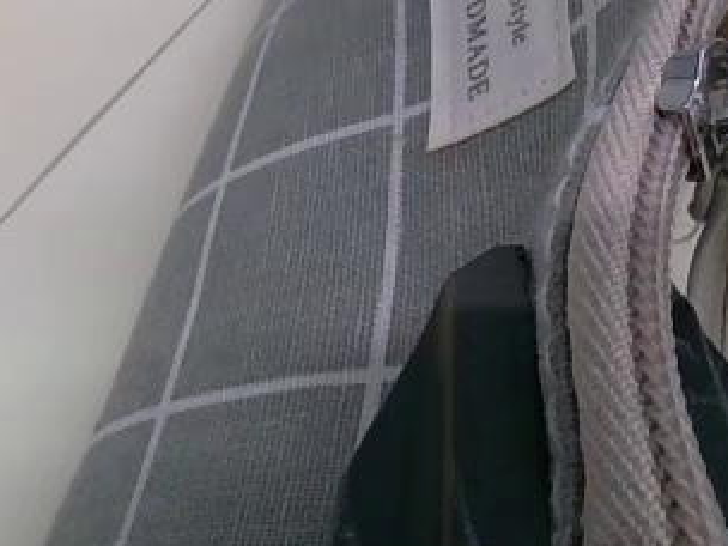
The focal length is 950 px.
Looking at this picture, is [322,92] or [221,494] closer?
[221,494]

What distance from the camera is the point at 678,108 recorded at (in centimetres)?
8.1

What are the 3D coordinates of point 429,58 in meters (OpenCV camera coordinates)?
(0.010, -0.031, 0.136)

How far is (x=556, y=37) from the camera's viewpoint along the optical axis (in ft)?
0.388

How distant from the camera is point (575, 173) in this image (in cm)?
7.8

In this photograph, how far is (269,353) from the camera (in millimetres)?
126

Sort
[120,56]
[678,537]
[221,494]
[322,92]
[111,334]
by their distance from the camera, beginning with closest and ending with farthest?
1. [678,537]
2. [221,494]
3. [322,92]
4. [111,334]
5. [120,56]

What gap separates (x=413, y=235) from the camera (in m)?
0.119

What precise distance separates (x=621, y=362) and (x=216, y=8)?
220 millimetres

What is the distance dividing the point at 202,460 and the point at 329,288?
0.087 feet

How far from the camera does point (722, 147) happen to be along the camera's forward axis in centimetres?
8.2

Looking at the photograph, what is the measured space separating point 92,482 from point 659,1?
0.102 m

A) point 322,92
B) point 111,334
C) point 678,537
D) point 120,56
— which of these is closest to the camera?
point 678,537

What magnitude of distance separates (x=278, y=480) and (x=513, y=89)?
0.182 ft

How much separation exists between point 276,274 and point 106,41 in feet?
0.525

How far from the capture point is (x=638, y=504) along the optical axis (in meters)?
0.061

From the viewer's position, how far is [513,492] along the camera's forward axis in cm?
6.4

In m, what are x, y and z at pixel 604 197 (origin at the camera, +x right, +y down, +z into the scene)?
(0.019, -0.006, 0.075)

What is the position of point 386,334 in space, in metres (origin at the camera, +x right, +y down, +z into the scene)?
(0.003, 0.007, 0.113)

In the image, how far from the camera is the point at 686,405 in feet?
0.215

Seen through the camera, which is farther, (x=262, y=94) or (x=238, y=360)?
(x=262, y=94)

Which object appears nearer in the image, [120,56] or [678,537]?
[678,537]

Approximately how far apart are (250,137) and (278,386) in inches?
2.23
